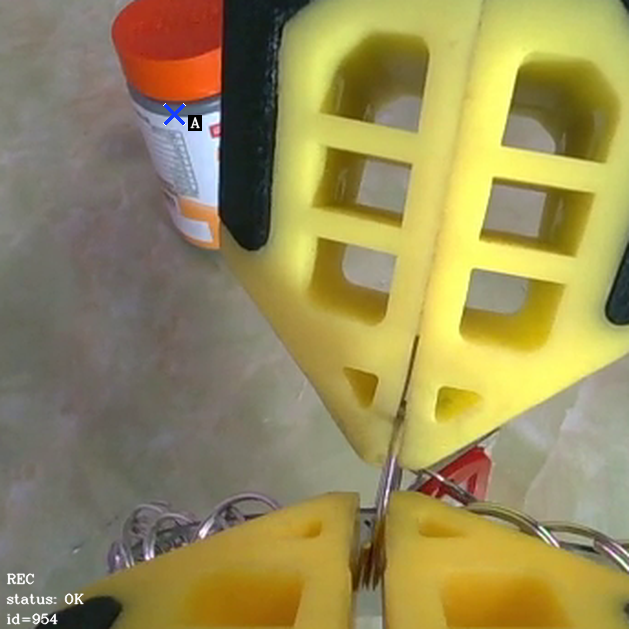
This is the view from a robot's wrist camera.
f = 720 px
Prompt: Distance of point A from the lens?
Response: Somewhere near 10.7 inches.

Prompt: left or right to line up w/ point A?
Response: Left, that's it.

